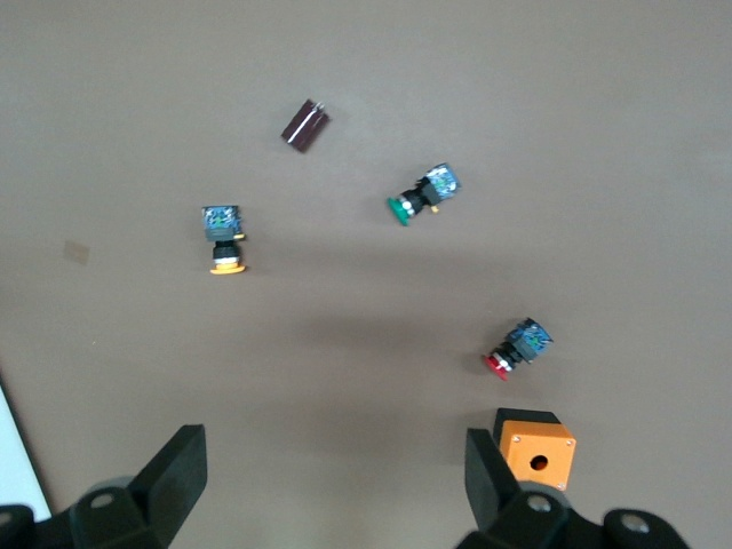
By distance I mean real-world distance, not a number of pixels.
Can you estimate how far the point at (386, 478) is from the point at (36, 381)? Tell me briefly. Approximately 478 millimetres.
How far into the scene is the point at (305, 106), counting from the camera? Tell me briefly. I'd say 476 millimetres.
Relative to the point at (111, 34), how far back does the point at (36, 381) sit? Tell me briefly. The gap is 89 millimetres.
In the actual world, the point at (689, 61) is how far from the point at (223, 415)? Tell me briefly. My estimate is 696 millimetres.
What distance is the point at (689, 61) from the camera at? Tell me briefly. 485 millimetres, roughly.
